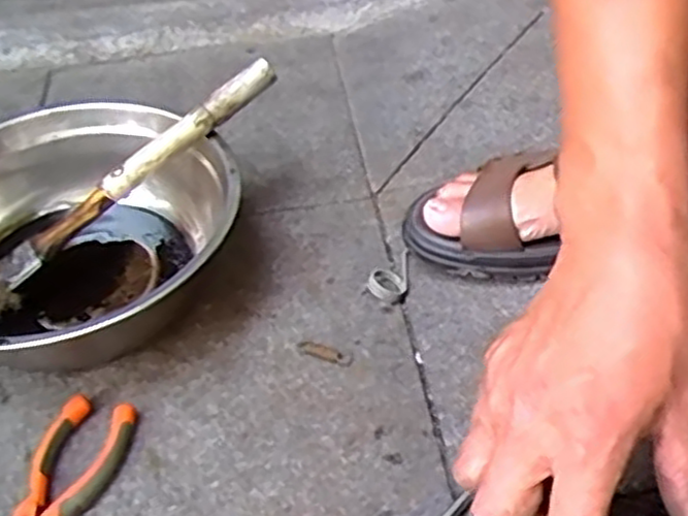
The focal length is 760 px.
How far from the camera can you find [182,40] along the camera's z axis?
31.73 inches

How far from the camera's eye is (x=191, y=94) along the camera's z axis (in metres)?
0.76

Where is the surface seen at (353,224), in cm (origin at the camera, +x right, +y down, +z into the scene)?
(0.8, -2.7, 61.4)

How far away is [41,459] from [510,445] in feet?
0.98

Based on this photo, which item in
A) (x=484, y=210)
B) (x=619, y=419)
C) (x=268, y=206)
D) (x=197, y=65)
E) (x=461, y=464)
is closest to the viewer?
(x=619, y=419)

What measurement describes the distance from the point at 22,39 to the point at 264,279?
16.64 inches

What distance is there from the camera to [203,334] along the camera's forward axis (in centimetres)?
54.0

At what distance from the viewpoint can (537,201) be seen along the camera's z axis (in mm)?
517

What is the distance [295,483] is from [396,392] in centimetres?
9.0

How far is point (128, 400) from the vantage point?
50.4 cm

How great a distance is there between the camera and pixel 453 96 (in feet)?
2.34

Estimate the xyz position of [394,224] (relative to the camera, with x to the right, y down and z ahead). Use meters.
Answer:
(0.041, -0.027, 0.609)

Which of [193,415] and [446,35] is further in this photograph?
[446,35]

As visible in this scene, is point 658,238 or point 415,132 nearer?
point 658,238

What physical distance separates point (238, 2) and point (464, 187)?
0.40 metres

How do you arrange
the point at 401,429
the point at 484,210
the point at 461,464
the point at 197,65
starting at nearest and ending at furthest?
the point at 461,464 < the point at 401,429 < the point at 484,210 < the point at 197,65

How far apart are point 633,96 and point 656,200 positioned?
4.2 cm

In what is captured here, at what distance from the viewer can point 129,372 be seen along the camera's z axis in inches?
20.50

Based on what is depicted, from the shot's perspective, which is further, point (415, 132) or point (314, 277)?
point (415, 132)

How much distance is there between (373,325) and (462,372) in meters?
0.07

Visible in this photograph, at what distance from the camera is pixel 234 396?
502mm

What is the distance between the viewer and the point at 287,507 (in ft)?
1.47

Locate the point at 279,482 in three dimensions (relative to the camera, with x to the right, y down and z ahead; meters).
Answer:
(-0.039, 0.135, 0.458)
